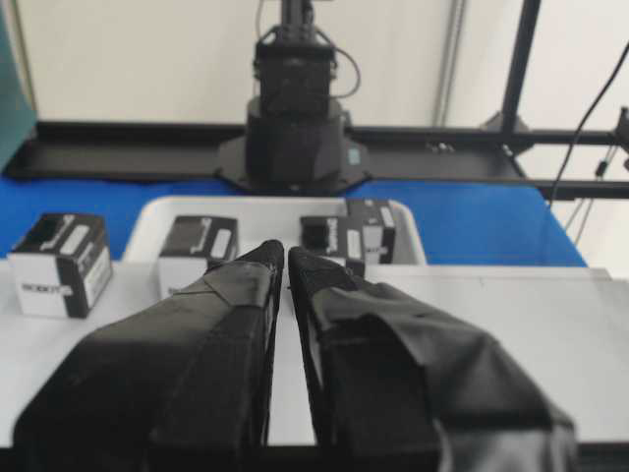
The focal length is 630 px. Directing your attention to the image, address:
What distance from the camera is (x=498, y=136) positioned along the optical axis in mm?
914

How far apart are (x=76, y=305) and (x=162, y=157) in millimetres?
428

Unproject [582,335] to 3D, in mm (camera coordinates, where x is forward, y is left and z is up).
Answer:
(445, -200, -74)

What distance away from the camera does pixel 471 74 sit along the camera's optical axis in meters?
1.558

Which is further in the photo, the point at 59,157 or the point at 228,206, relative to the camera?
the point at 59,157

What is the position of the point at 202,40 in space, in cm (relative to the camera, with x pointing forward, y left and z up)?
(152.9, 24.4, 46.7)

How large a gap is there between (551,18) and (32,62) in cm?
130.4

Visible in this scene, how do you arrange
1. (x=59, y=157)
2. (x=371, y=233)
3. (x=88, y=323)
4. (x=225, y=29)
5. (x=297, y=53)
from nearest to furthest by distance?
(x=88, y=323) < (x=371, y=233) < (x=297, y=53) < (x=59, y=157) < (x=225, y=29)

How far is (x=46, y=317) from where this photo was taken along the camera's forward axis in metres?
0.448

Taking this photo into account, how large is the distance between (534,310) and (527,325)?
2.2 centimetres

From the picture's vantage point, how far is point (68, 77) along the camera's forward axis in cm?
158.5

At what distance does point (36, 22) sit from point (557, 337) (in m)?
1.478

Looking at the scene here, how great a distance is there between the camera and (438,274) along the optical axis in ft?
1.656

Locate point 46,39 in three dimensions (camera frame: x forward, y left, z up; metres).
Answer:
(1.539, 0.632, 0.474)

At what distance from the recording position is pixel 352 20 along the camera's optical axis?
1.507 m

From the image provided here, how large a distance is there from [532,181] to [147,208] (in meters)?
0.481

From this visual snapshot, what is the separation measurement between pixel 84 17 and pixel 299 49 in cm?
99.8

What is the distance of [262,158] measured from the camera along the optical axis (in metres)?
0.757

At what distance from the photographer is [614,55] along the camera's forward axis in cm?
158.3

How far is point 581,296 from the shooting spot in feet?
1.592

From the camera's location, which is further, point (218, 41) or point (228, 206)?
point (218, 41)

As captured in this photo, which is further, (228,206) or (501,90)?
(501,90)

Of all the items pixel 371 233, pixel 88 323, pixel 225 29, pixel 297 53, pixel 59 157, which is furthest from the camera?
pixel 225 29
